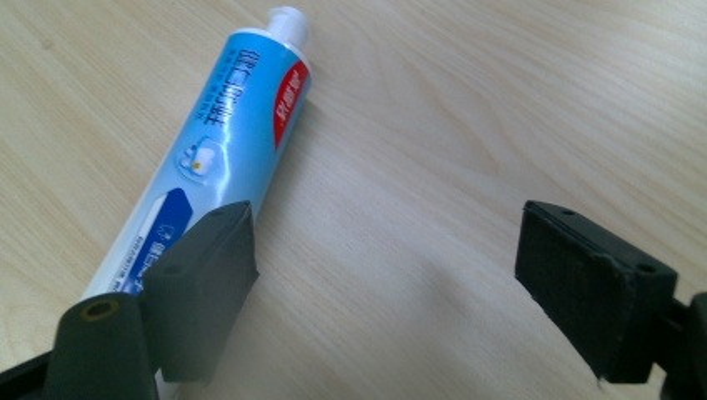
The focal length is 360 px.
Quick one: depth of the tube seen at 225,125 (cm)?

12.2 cm.

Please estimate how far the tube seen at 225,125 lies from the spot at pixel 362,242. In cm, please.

6.8 cm.

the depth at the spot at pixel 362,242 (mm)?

148 mm.

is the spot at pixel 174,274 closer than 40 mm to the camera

No.

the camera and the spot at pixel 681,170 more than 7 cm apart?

Yes.

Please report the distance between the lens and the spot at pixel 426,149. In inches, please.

6.3 in.

